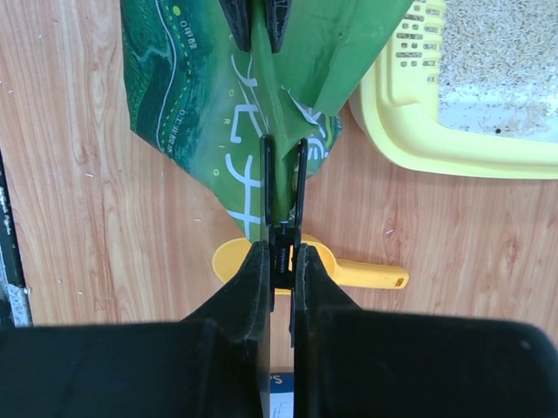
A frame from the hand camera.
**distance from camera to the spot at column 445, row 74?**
38.6 cm

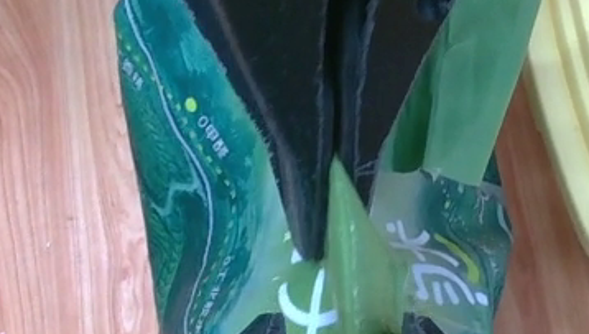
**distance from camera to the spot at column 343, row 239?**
14.0 cm

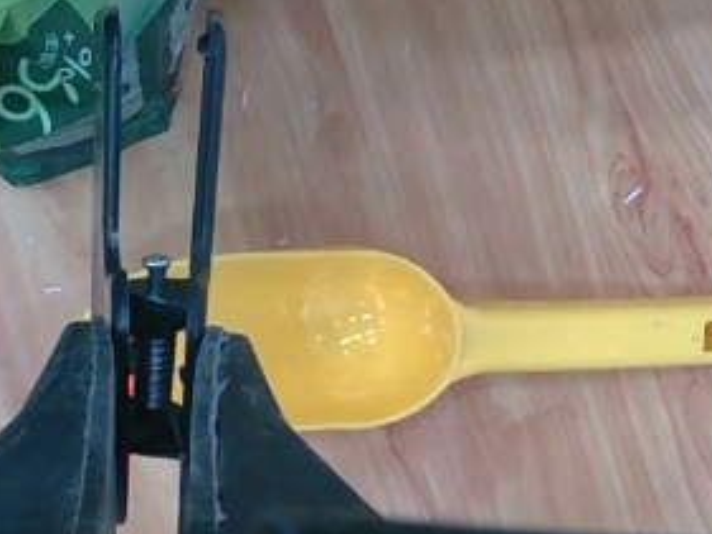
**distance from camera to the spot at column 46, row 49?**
20.9 cm

